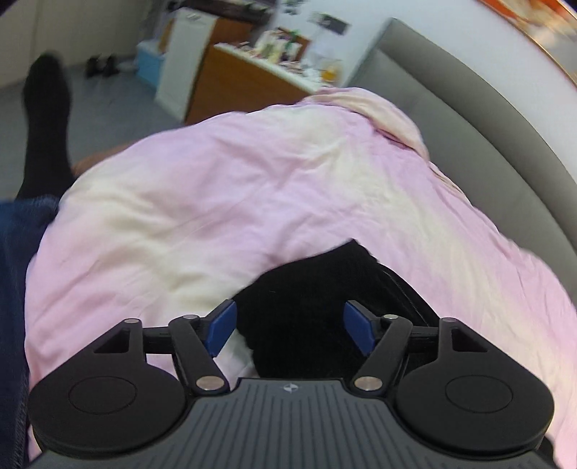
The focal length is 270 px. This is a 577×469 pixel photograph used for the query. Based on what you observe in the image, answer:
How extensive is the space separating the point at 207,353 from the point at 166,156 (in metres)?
0.30

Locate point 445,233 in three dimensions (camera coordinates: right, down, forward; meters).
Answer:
(0.378, -0.018, 0.583)

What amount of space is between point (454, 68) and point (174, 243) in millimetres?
1211

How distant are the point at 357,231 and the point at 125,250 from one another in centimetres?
34.8

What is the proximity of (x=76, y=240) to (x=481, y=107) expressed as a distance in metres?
1.29

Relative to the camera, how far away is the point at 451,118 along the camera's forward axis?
88.6 cm

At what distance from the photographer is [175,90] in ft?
4.08

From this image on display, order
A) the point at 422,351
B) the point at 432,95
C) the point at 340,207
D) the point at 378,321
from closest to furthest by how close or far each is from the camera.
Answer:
the point at 422,351 < the point at 378,321 < the point at 340,207 < the point at 432,95

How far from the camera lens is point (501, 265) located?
2.148ft

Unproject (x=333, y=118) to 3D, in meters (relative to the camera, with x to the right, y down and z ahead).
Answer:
(0.110, -0.319, 0.646)

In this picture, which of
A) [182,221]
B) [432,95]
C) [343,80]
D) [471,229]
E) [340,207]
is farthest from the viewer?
[343,80]

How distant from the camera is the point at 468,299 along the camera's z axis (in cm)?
47.1

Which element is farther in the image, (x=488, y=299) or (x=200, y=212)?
(x=488, y=299)

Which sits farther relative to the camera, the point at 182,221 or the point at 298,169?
the point at 298,169

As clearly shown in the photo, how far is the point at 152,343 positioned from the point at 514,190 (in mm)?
1277

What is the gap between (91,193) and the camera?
227 mm

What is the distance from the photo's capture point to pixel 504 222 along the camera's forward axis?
2.907ft

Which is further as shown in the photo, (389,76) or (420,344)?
(389,76)

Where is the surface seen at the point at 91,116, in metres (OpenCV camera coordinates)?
(-1.140, -0.713, 1.108)

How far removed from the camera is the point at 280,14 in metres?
1.12

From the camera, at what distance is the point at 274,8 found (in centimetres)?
112.4

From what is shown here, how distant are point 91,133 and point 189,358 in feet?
4.94

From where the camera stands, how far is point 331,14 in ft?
3.33
